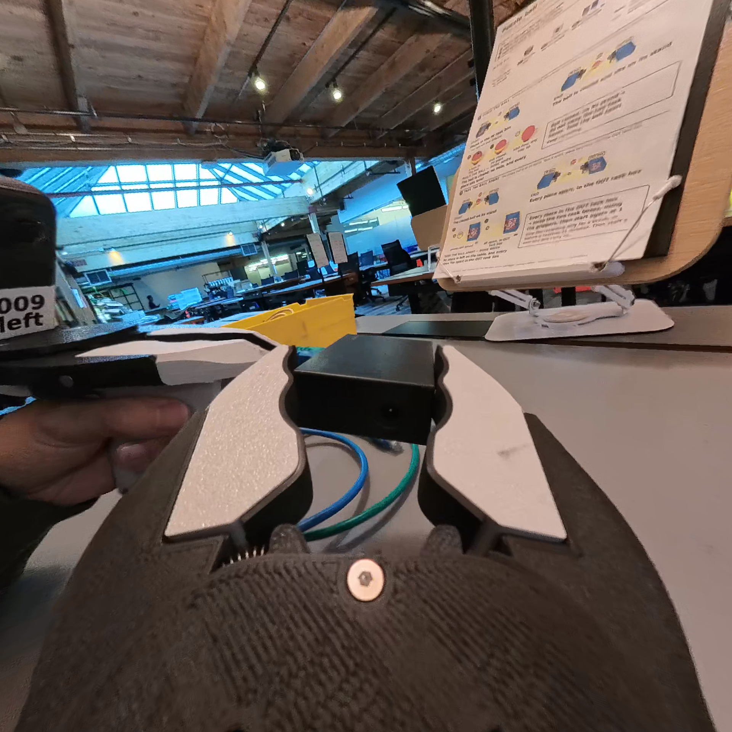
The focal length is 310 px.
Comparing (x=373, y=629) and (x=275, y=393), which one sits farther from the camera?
(x=275, y=393)

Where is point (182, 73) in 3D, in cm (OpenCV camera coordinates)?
(-216.7, -345.7, 363.3)

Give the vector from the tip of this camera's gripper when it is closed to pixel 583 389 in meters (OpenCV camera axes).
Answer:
(0.212, 0.031, 0.155)

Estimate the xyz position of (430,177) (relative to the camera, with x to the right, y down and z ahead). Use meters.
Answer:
(0.374, -1.097, 1.787)

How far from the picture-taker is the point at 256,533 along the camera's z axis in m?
0.065

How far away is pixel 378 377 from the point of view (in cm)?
11.0

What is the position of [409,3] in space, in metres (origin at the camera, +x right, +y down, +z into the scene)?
(0.416, -3.453, 2.927)

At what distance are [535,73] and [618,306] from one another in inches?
14.15

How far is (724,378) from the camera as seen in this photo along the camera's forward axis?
0.265 meters

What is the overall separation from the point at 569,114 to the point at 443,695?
55.3 cm

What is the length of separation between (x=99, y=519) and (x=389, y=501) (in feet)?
0.926

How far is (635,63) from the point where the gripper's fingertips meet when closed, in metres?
0.472

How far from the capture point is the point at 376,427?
116mm

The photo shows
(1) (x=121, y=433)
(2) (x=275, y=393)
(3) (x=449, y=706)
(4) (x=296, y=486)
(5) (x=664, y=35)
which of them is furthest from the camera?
(5) (x=664, y=35)

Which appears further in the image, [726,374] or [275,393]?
[726,374]

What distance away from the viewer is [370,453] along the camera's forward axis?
284mm

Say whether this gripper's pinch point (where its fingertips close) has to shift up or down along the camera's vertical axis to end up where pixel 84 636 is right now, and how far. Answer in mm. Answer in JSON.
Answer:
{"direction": "down", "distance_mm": 49}

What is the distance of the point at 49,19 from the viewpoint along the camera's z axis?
266.3cm

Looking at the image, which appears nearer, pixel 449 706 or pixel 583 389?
pixel 449 706

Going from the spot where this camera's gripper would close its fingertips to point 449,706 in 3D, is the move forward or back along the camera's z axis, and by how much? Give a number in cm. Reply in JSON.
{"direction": "back", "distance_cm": 10.6}

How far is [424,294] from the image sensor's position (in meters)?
2.920

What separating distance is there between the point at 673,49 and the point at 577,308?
0.312m

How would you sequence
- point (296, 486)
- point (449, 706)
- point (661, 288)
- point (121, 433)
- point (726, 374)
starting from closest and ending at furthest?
point (449, 706)
point (296, 486)
point (121, 433)
point (726, 374)
point (661, 288)

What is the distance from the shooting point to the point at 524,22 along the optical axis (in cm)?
47.7

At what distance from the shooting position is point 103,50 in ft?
10.042

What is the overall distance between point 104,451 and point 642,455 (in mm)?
343

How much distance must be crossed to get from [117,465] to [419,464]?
0.667ft
